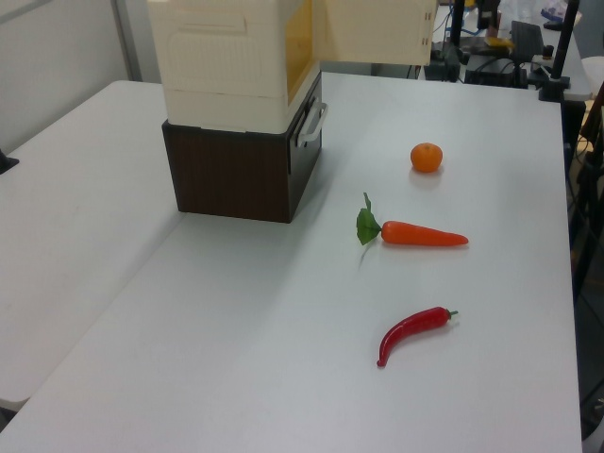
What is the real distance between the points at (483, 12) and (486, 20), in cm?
1.7
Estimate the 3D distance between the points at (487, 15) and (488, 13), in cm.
0.5
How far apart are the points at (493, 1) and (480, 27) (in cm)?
7.3
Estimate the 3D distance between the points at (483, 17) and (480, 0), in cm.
3.3
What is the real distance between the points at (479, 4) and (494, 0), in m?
0.05
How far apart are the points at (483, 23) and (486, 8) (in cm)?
3.8
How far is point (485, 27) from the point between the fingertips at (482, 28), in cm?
0.8
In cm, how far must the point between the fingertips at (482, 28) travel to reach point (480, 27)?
1.0
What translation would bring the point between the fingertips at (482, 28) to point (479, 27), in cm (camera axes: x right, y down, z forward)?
-0.8, 0.1, -0.8
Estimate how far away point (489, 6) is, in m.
1.12
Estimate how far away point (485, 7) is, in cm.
111.5
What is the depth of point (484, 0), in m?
1.13
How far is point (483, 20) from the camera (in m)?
1.15
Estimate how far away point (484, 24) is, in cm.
115.8
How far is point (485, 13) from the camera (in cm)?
114.4
